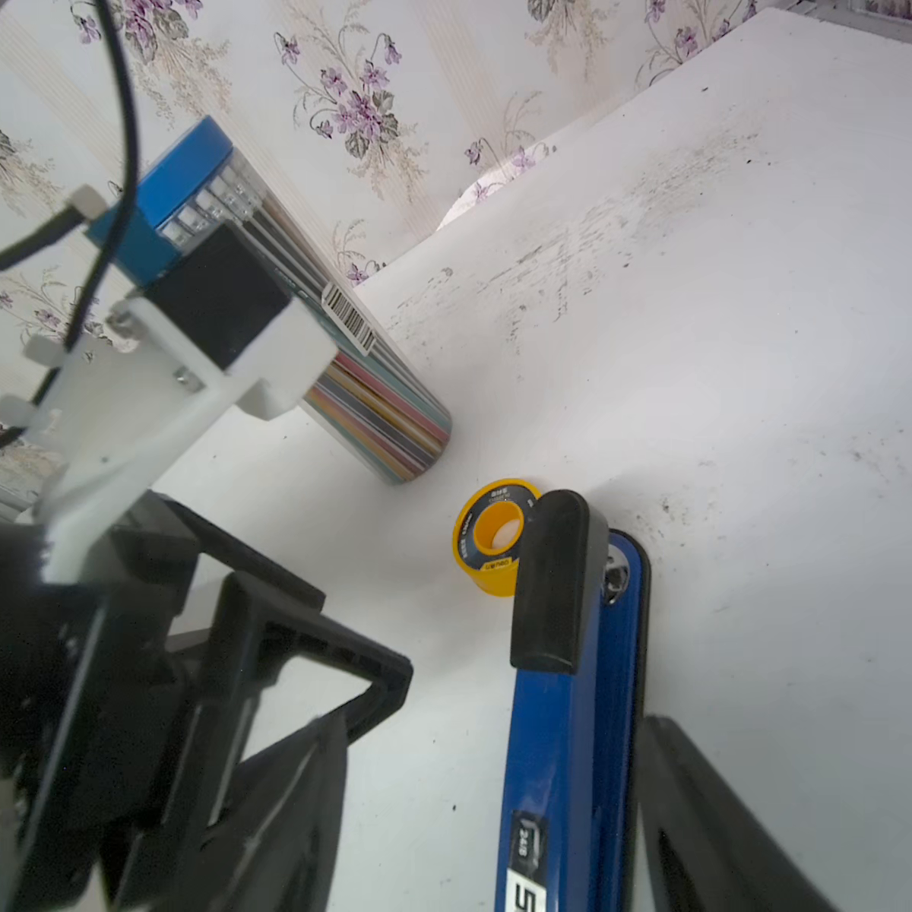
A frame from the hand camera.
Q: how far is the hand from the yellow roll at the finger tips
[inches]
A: 7.0in
